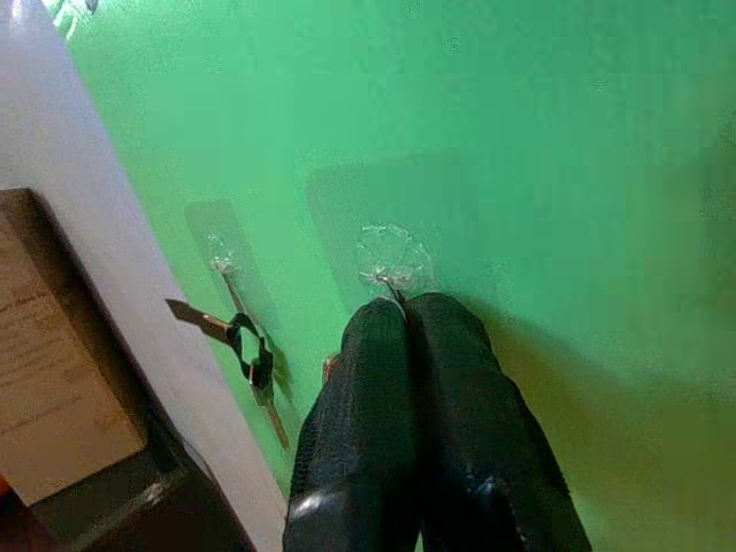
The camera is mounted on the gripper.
What is the depth value of the point at (47, 313)?
A. 10.6 cm
B. 60.6 cm
C. 33.8 cm
D. 18.9 cm
Answer: B
Which is closer to where the photo was taken from, the point at (400, 366) or the point at (99, 352)?
A. the point at (99, 352)
B. the point at (400, 366)
Answer: B
What depth would a depth sensor at the camera report for the point at (497, 222)?
A. 16.4 cm
B. 8.4 cm
C. 4.3 cm
Answer: B
Please determine how far apart the point at (47, 313) and the point at (400, 366) are.
A. 102.9 cm
B. 45.0 cm
C. 68.0 cm
D. 29.7 cm
Answer: C
Estimate depth: the point at (610, 455).
A. 4.6 cm
B. 2.3 cm
C. 8.9 cm
Answer: C
Relative to the camera, is the point at (2, 347) farther off than the point at (198, 245)?
A. Yes
B. No
Answer: A
